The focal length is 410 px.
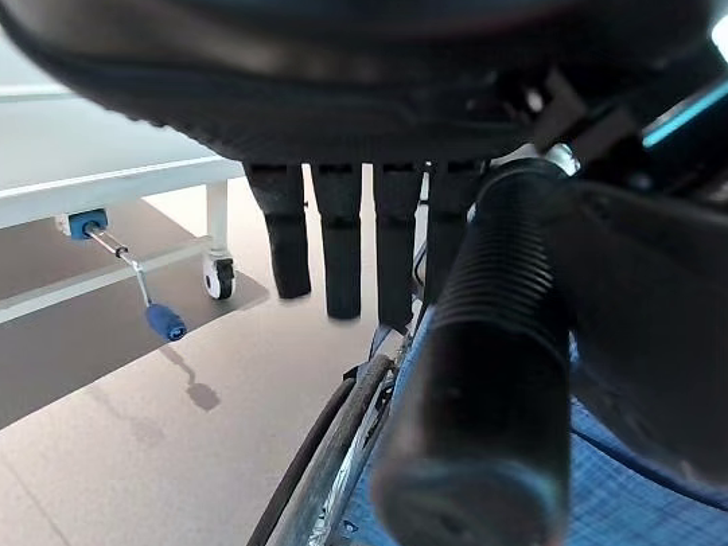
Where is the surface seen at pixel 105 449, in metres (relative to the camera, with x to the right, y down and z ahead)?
(-0.403, 0.277, 0.642)

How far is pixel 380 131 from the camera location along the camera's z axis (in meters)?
0.064

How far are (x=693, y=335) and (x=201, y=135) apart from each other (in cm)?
7.3

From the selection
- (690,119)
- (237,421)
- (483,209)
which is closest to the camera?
(690,119)

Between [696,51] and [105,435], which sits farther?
[105,435]

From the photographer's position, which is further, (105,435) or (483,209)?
(105,435)

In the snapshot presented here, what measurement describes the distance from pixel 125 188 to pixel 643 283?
0.626m

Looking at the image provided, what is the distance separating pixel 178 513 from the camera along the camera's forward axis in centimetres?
58.8

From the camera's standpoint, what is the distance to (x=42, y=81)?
47.0 centimetres

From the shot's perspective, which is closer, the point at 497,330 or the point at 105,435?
the point at 497,330

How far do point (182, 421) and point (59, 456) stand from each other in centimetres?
17.0

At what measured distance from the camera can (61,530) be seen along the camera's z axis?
1.787ft

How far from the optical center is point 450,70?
0.178ft

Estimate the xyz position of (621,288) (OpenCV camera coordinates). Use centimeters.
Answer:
(3.2, 0.2, 5.1)

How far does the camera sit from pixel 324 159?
7.5cm

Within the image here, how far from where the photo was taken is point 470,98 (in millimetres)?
58

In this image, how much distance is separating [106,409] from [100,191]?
380 mm

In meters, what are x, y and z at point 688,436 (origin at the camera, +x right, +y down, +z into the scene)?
(0.042, 0.021, 0.051)

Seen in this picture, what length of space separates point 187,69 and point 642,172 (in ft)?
0.180

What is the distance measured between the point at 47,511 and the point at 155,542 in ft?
0.506

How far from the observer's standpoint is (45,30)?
4.9cm

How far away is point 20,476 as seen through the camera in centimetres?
58.8

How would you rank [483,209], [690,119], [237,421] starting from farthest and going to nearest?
1. [237,421]
2. [483,209]
3. [690,119]
